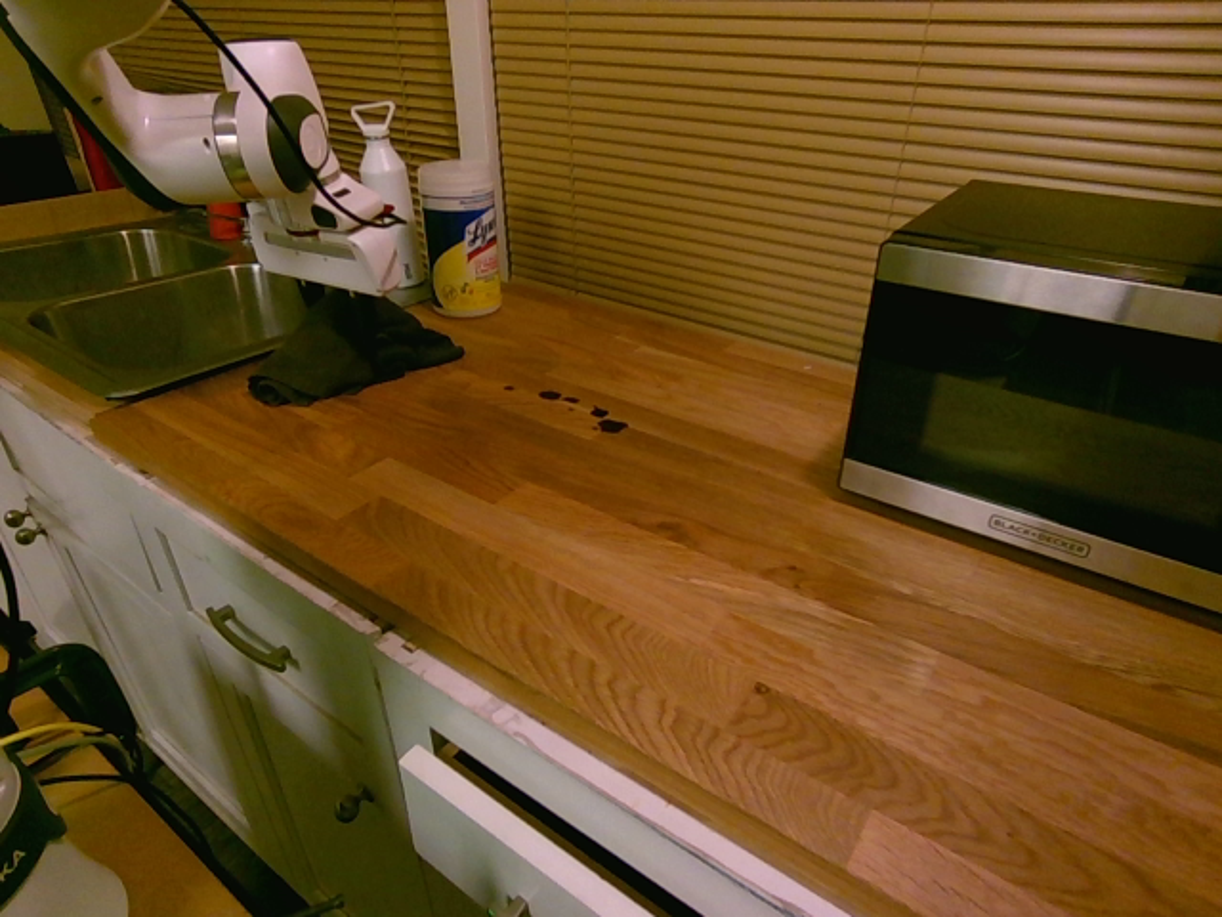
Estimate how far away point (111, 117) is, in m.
0.62
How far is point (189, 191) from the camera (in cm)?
69.4
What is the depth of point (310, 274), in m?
0.88
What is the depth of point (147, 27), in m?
0.52
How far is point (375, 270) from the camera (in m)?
0.81
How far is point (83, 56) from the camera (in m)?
0.54
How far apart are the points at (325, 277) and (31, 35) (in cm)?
36.3
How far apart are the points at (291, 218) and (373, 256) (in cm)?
9.3
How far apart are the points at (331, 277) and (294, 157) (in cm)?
18.9
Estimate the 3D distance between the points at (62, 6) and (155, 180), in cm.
21.3
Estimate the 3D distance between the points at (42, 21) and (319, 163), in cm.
24.4
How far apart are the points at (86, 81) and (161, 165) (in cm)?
9.9
